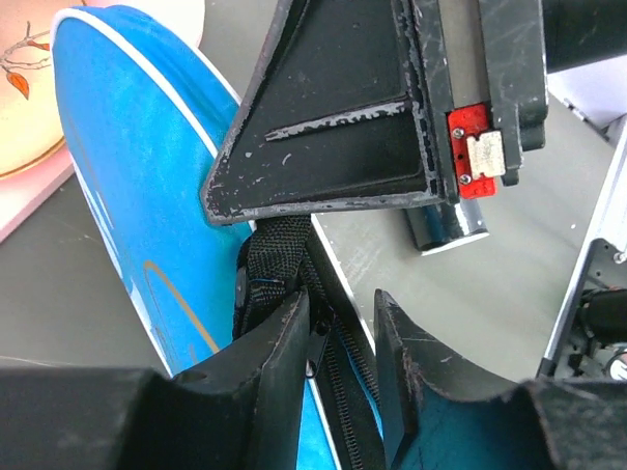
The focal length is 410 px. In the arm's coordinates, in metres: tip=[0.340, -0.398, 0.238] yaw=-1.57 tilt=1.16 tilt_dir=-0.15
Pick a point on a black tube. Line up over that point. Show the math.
Black tube: pixel (586, 31)
Where the gripper would land: (339, 301)
Error right in the image ≈ 0.026 m
Error up in the image ≈ 0.046 m
Image right, in the arm's axes = (cos(yaw), sin(yaw)) = (cos(-1.57), sin(-1.57)) = (0.001, -1.000)
Image up, in the arm's axes = (-sin(yaw), cos(yaw)) = (1.000, 0.001)
Move = error right × image right + error up × image up = 0.026 × (0.001, -1.000) + 0.046 × (1.000, 0.001) = (0.046, -0.026) m
Goal = tip + move = (0.340, -0.398) + (0.046, -0.026) = (0.386, -0.424) m
Length of the move = √(0.046² + (-0.026)²) = 0.053 m
Lined up to begin with (within 0.02 m)? 0.053 ≥ 0.02, so no
